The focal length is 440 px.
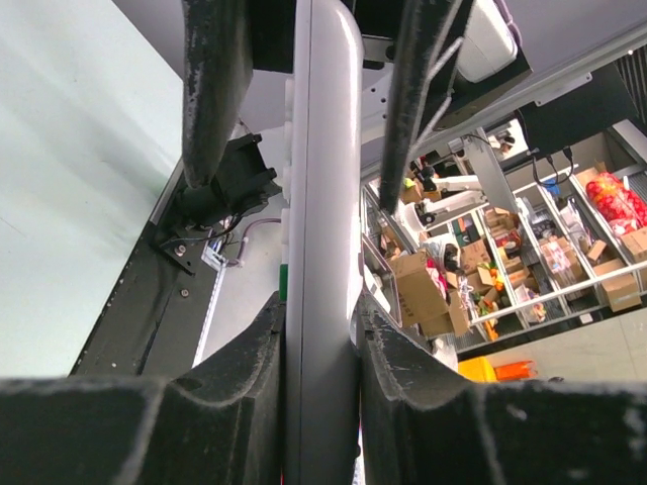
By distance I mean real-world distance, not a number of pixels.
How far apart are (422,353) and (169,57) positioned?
794mm

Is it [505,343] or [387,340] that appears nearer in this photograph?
[387,340]

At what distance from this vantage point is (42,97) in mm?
478

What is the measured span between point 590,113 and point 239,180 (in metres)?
0.773

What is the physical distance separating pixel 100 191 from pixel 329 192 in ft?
1.534

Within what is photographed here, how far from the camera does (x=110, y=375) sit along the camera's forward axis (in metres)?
0.413

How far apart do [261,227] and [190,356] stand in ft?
0.989

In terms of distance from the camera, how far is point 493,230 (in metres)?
4.578

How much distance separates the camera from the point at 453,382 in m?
0.072

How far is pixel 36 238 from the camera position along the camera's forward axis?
1.336 ft

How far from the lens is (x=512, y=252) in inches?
174.06

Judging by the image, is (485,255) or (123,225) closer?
(123,225)

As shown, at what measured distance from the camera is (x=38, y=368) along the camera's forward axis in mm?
363

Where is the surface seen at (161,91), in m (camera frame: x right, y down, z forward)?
(-0.250, -0.233, 0.673)

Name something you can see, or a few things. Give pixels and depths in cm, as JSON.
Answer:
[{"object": "remote", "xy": [319, 202], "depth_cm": 10.4}]

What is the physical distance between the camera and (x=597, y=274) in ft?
12.576

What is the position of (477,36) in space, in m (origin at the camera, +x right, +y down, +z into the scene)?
(0.131, -0.175, 0.366)

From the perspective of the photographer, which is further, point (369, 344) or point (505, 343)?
point (505, 343)
